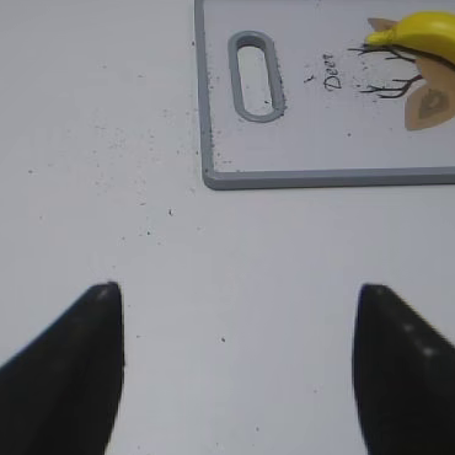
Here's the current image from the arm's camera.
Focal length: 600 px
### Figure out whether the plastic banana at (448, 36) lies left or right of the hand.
right

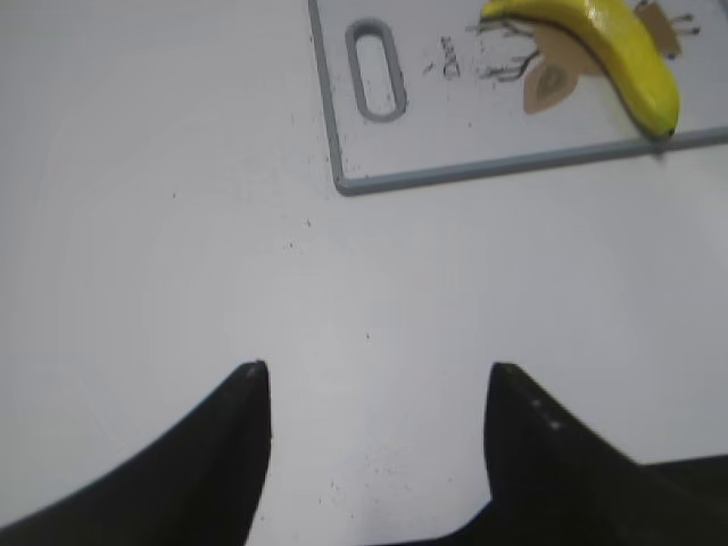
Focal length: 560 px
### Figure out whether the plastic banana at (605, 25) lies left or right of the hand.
right

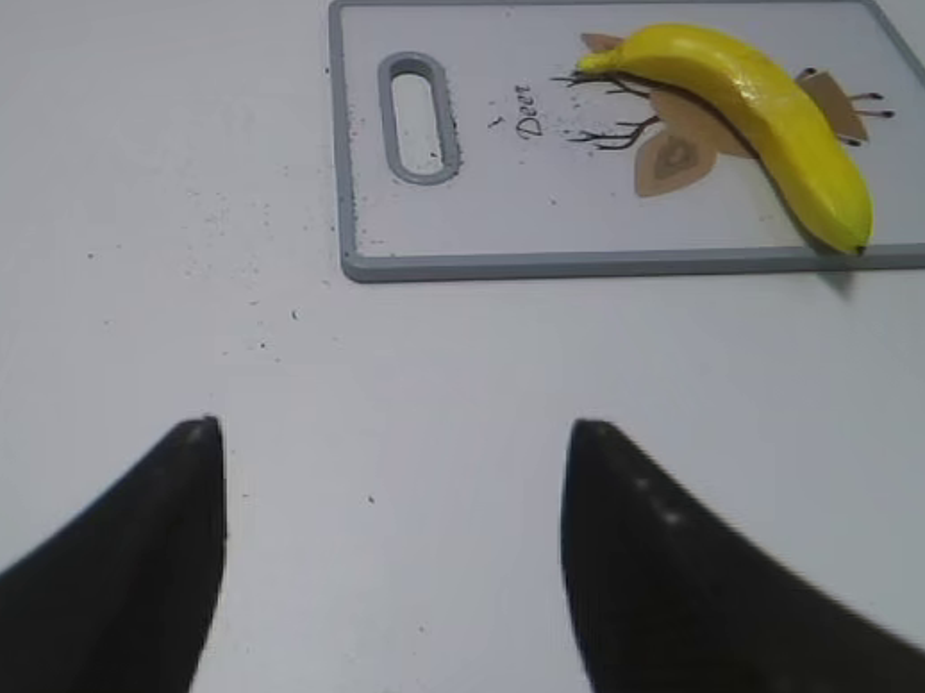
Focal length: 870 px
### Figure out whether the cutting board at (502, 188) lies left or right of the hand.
right

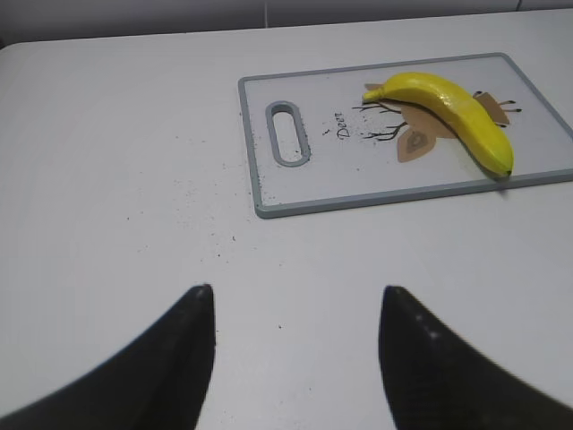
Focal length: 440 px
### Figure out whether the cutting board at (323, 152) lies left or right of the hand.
right

